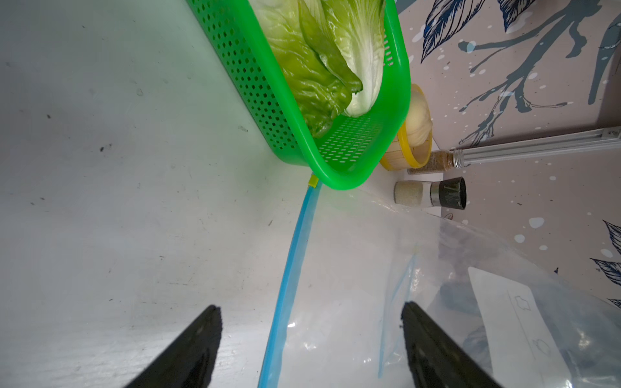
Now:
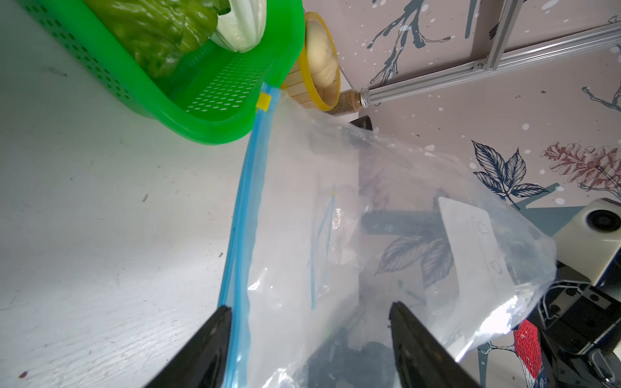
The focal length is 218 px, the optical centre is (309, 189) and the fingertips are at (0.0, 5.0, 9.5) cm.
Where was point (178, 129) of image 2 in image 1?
[319, 174]
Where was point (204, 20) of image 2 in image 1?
[344, 97]
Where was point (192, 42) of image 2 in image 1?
[334, 113]
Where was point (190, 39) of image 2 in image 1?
[334, 111]
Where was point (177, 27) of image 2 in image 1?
[330, 104]
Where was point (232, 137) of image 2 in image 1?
[349, 186]
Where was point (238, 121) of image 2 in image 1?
[354, 172]
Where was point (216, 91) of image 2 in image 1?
[334, 146]
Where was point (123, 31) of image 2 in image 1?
[302, 108]
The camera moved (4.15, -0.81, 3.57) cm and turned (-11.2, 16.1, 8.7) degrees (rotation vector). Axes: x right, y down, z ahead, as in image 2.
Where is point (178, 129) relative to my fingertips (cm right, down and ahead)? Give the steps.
Same point in image 1: (319, 174)
Lens distortion: small
With the camera's turn undone = (319, 174) rotated by (11.2, -16.1, -8.7) degrees = (250, 132)
Disparity in x = 250 - 178 = 72 px
Pixels from centre = 250 - 309 = -59 px
Depth = (focal length * move right - pixels from centre * move ahead) / disparity = (218 * 4.15 - (-59) * 3.57) / 72 = (904.7 - (-210.63)) / 72 = 1115.33 / 72 = 15.5 cm
Right of the camera ~ -9.3 cm
Down from the camera ~ -4.1 cm
From the fingertips = (right, down, depth) - fingertips = (-9.3, -4.1, 15.5) - (0.0, 5.0, 9.5) = (-9.3, -9.1, 6.0) cm
Would closing now pinch that exact spot? no
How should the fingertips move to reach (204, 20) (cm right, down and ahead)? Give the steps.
Same point in image 1: (344, 97)
Lens distortion: small
With the camera's turn undone = (344, 97) rotated by (11.2, -16.1, -8.7) degrees = (263, 41)
Disparity in x = 263 - 204 = 59 px
Pixels from centre = 263 - 309 = -46 px
Depth = (focal length * move right - pixels from centre * move ahead) / disparity = (218 * 4.15 - (-46) * 3.57) / 59 = (904.7 - (-164.22)) / 59 = 1068.92 / 59 = 18.1 cm
Right of the camera ~ -8.7 cm
Down from the camera ~ -13.2 cm
From the fingertips = (right, down, depth) - fingertips = (-8.7, -13.2, 18.1) - (0.0, 5.0, 9.5) = (-8.7, -18.2, 8.6) cm
Would closing now pinch that exact spot? no
